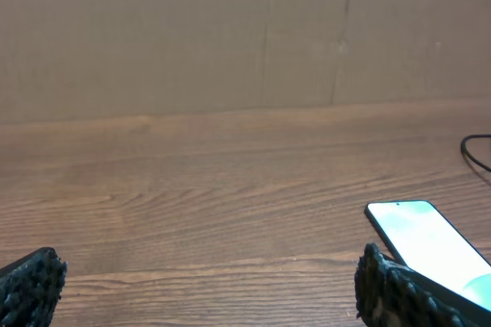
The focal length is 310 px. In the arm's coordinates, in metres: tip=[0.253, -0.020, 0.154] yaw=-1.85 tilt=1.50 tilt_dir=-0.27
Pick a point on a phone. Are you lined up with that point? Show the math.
Phone: at (427, 245)
Spot straight below the gripper: below the image
Gap right in the image ≈ 0.207 m
Gap up in the image ≈ 0.153 m
Image right, in the arm's axes = (cos(yaw), sin(yaw)) = (cos(-1.85), sin(-1.85)) = (-0.276, -0.961)
Image up, in the arm's axes = (-sin(yaw), cos(yaw)) = (0.961, -0.276)
Move = gap right × image right + gap up × image up = 0.207 × (-0.276, -0.961) + 0.153 × (0.961, -0.276) = (0.090, -0.241) m
Goal = tip + move = (0.253, -0.020) + (0.090, -0.241) = (0.343, -0.261) m
Distance to move = √(0.090² + (-0.241)²) = 0.257 m
Lined up (within 0.02 m)? 0.257 ≥ 0.02, so no
